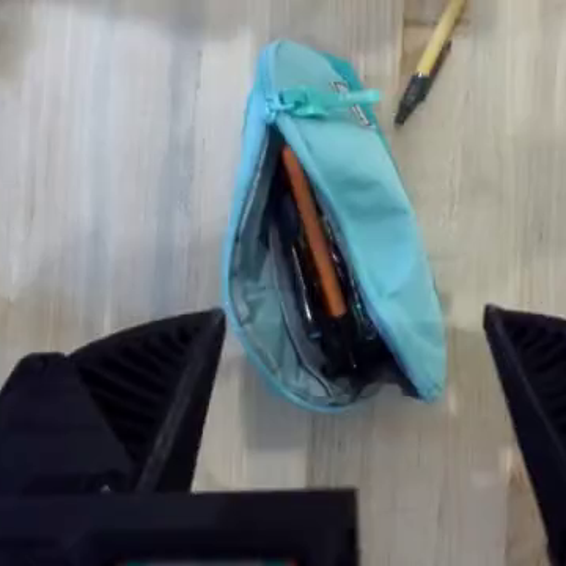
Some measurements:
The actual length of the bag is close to 21 centimetres.
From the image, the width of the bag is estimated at 11 centimetres.
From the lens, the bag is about 31 centimetres away.
